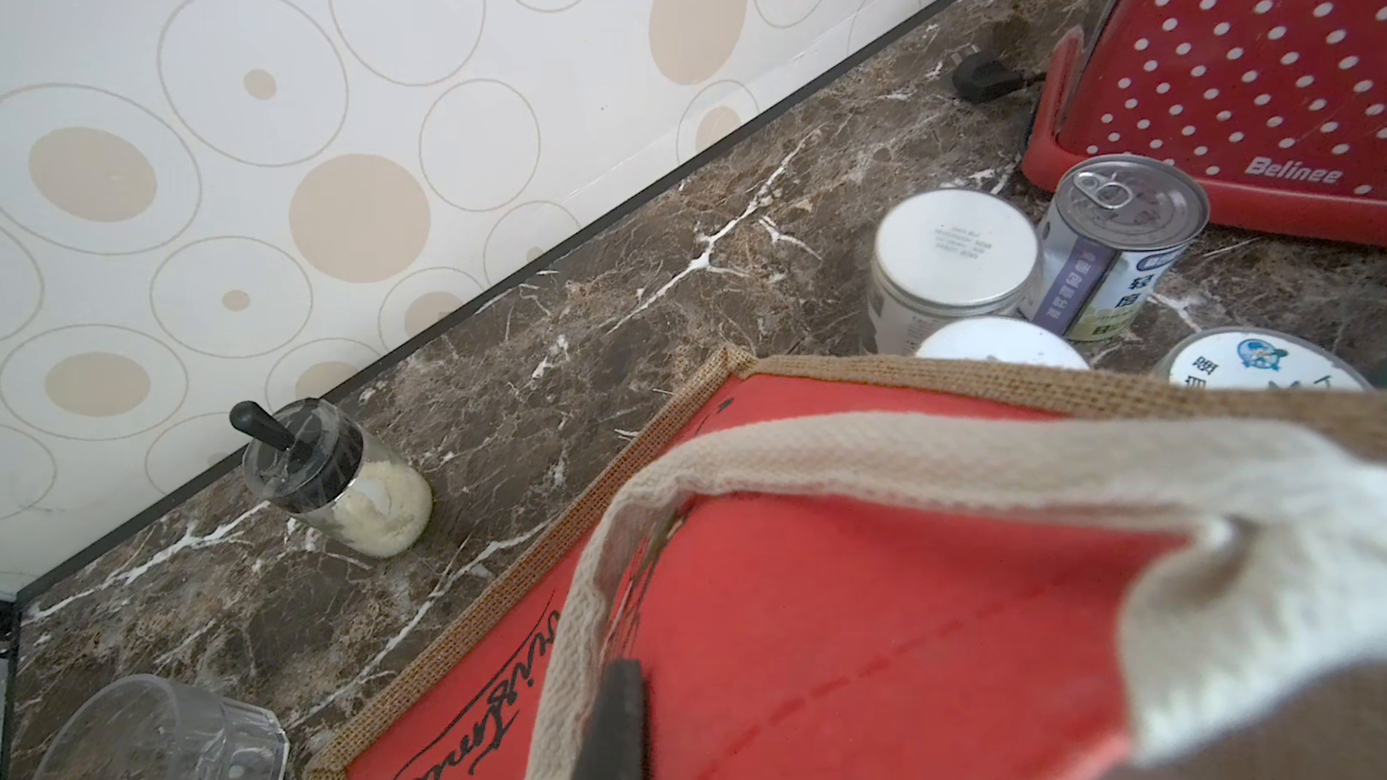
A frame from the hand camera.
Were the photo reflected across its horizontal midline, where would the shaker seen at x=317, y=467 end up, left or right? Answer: left
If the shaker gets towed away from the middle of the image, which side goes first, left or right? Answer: left
